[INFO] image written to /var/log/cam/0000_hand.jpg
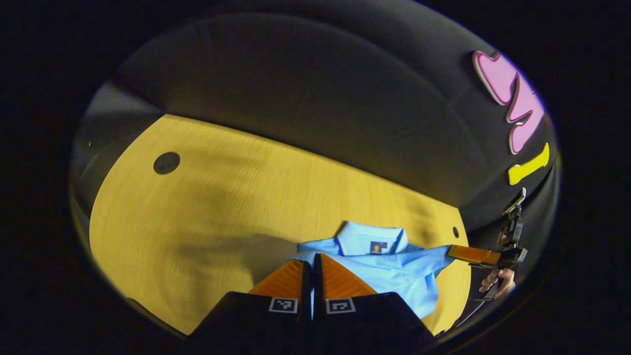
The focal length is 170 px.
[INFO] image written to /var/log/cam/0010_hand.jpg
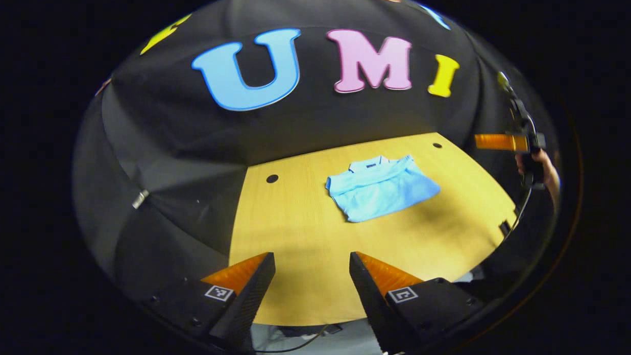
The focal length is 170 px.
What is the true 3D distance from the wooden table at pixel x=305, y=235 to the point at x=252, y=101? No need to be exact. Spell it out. Forty-six centimetres.
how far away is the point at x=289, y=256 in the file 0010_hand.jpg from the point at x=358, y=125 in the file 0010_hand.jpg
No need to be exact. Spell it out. Fifty-five centimetres.
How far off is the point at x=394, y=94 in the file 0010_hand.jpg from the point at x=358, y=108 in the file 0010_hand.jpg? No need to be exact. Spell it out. Sixteen centimetres.
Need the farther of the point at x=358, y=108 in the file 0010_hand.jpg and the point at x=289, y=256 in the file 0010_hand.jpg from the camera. The point at x=358, y=108 in the file 0010_hand.jpg.
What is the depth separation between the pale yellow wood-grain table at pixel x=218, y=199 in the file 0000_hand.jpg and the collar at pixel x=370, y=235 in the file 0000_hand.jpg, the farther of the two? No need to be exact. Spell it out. Six centimetres.
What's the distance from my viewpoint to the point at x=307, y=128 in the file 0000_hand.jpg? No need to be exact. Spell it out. Twenty-four centimetres.
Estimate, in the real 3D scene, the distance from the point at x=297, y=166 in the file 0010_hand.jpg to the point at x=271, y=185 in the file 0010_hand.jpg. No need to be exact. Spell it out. Fourteen centimetres.
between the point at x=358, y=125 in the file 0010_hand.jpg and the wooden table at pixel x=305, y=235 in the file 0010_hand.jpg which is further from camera The point at x=358, y=125 in the file 0010_hand.jpg.
